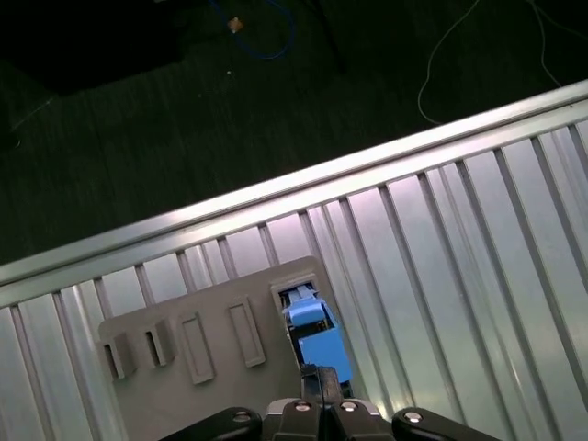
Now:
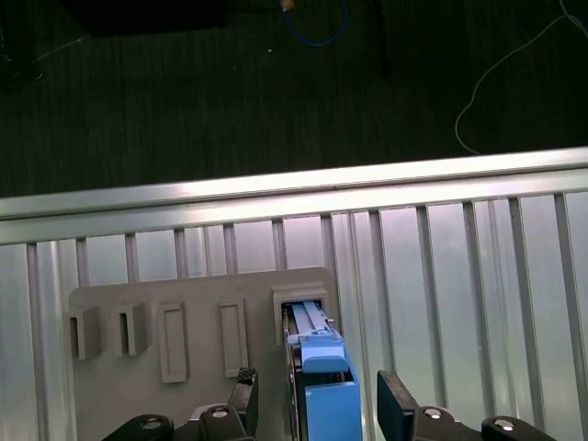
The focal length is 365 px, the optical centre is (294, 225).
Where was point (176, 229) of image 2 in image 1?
[177, 251]
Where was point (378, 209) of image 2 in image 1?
[345, 196]
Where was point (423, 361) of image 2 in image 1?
[413, 317]
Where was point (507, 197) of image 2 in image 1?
[454, 161]
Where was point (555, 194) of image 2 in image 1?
[494, 149]
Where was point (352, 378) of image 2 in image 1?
[332, 324]
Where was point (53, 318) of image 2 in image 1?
[88, 351]
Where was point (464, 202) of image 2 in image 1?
[418, 174]
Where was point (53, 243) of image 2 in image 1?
[75, 287]
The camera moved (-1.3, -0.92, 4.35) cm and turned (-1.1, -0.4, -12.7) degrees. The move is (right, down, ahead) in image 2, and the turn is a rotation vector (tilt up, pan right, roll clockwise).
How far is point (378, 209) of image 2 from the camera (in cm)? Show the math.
In image 1: (345, 196)
Lens distortion: small
Without the rotation = (345, 196) rotated by (1.1, 0.4, 12.7) degrees = (354, 201)
Disparity in x = 354 - 378 = -24 px
Pixels from centre = 354 - 294 = 60 px
Depth = (focal length * move right - pixels from centre * move ahead) / disparity = (365 * (-1.3) - 60 * 4.35) / (-24) = (-474.5 - 261) / (-24) = -735.5 / (-24) = 30.6 cm
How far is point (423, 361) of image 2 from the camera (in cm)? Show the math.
In image 1: (413, 317)
Lens distortion: small
Without the rotation = (413, 317) rotated by (1.1, 0.4, 12.7) degrees = (393, 334)
Disparity in x = 393 - 423 = -30 px
Pixels from centre = 393 - 294 = 99 px
Depth = (focal length * move right - pixels from centre * move ahead) / disparity = (365 * (-1.3) - 99 * 4.35) / (-30) = (-474.5 - 430.65) / (-30) = -905.15 / (-30) = 30.2 cm
